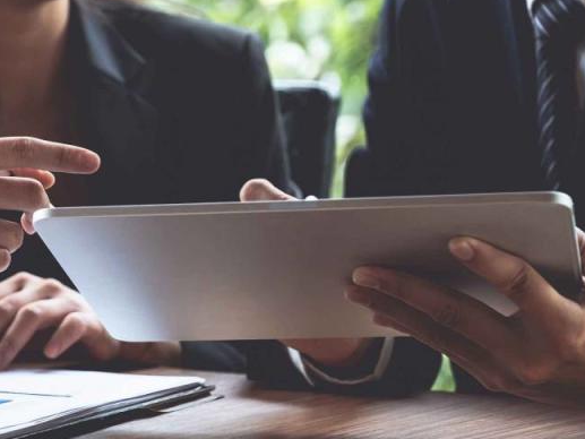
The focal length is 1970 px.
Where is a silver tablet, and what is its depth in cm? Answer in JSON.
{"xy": [287, 260], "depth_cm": 96.6}
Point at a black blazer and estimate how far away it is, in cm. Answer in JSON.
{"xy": [122, 113], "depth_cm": 141.4}
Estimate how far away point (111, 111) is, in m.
1.41
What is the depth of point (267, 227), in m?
0.94
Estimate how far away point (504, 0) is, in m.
1.33
